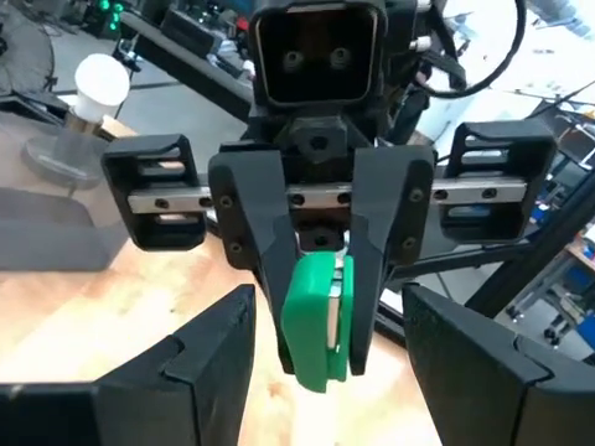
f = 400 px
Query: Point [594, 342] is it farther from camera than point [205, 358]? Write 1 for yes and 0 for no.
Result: 1
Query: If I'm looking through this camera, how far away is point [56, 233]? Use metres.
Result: about 0.331 metres
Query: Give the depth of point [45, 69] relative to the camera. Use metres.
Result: about 2.031 metres
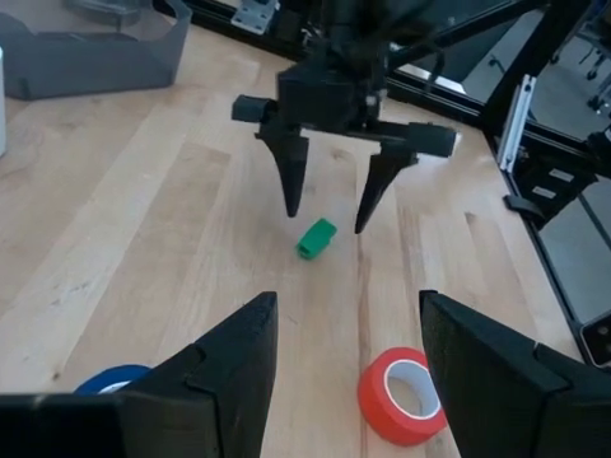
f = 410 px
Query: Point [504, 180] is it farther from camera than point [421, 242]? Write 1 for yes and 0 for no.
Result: 1
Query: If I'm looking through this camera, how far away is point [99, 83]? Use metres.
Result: about 0.413 metres
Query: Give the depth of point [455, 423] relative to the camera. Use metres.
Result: about 0.086 metres
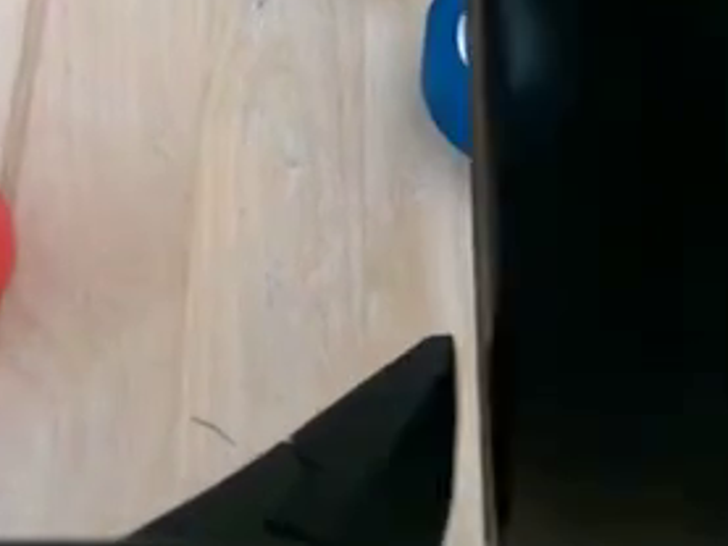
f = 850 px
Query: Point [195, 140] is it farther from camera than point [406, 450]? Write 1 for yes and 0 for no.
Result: 1
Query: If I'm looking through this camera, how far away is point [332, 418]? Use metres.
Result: about 0.082 metres
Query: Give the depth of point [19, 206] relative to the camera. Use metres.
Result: about 0.249 metres
